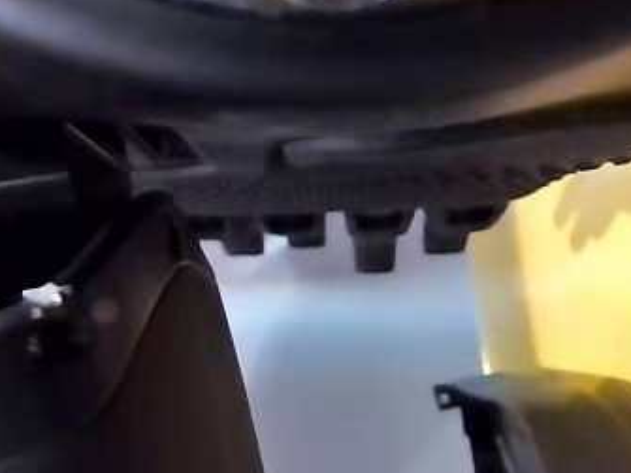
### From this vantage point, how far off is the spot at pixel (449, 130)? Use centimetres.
7.2 cm

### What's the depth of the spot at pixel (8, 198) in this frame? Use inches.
2.5 in

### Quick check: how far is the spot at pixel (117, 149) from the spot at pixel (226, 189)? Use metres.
0.019 m

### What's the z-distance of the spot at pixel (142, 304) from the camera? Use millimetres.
60 mm

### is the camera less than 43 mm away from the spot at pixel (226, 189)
no

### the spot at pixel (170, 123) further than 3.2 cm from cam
yes

